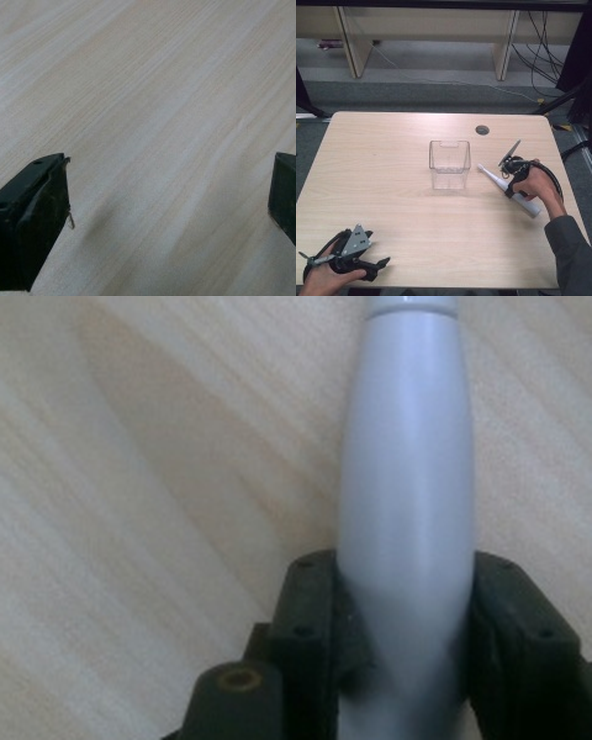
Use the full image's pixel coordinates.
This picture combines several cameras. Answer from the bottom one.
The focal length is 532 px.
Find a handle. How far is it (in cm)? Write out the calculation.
Location: (407, 448)
Edge pixels: (337, 557), (473, 557)
Apparent size = 473 - 337 = 136 px
Real size ≈ 2.3 cm
Distance from the camera = focal length * real size / apparent size = 532 * 2.3 / 136 = 9.0 cm
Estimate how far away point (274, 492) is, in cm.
11.2
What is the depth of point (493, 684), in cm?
8.0
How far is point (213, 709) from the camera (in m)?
0.06
